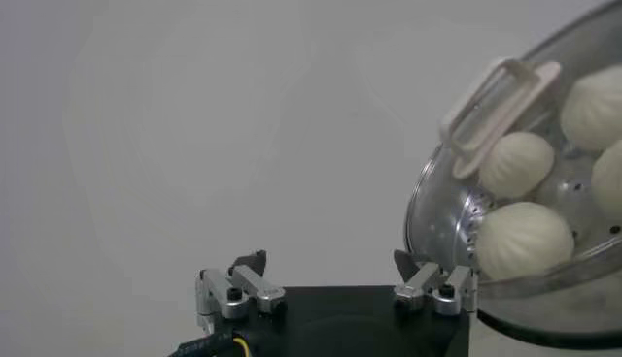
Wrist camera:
- 3D dist the surface at 239,68 to the surface at 349,130 (cm): 22.5
- the surface at 272,220 depth (from camera) (cm): 62.9
- the surface at 338,130 depth from viewpoint (cm): 58.2
- distance from camera to the surface at 259,147 (cm): 59.7
- the surface at 239,68 depth (from camera) (cm): 56.8
